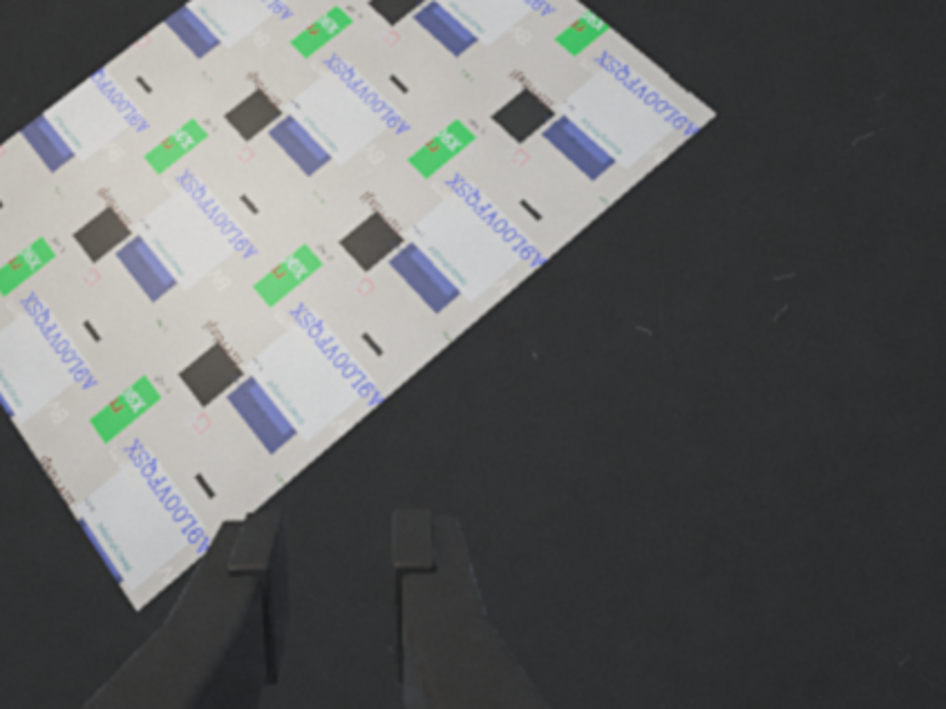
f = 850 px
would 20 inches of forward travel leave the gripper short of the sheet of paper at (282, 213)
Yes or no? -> no
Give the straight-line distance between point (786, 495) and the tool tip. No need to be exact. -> About 22 centimetres from point (786, 495).
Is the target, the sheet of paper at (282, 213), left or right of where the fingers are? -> Confirmed: left.
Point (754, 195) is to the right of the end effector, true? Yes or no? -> yes
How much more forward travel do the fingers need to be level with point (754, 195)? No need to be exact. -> Estimated 22 centimetres.
